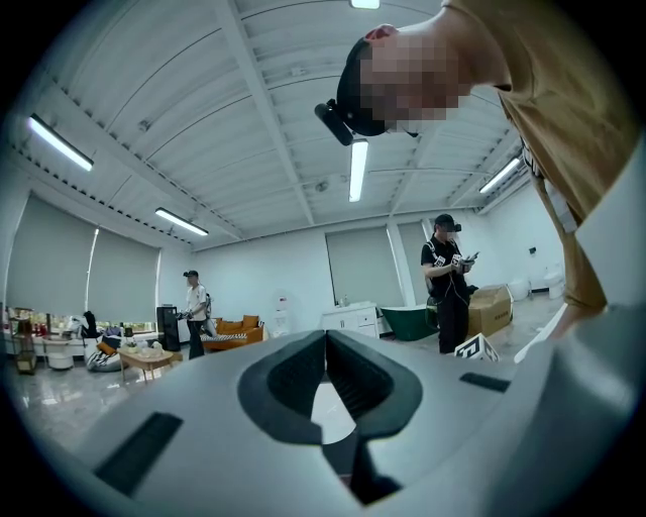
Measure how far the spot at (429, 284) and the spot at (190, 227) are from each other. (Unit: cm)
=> ~368.9 cm
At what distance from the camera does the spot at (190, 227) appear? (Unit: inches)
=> ~87.2 in
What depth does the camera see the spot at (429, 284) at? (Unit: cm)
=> ~134.7 cm
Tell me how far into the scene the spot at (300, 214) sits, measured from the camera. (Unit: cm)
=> ~318.4 cm
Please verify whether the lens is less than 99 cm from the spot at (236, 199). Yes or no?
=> no
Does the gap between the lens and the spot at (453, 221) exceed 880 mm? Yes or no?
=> yes
